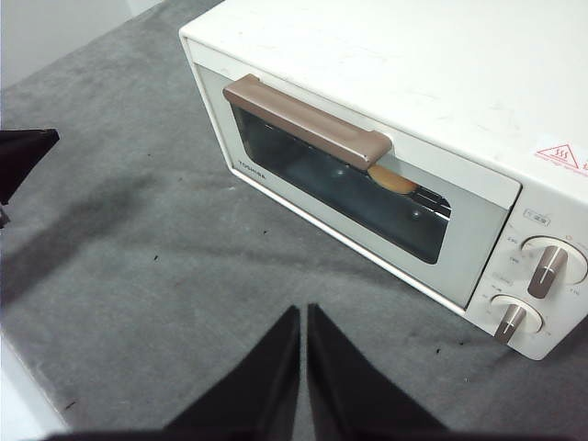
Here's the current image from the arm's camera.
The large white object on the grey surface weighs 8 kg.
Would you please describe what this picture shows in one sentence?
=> A white Toshiba toaster oven with a brown handle and two knobs sits on a dark grey surface, with blurry dark shapes at the left and bottom edges of the view.
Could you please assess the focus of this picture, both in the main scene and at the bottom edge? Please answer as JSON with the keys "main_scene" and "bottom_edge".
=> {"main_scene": "mostly sharp", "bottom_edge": "blurry"}
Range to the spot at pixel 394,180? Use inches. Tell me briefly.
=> Somewhere near 12.1 in.
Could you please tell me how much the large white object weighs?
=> The large white object weighs 8 kg.
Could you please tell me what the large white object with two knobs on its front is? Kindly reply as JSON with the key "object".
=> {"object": "toaster oven"}
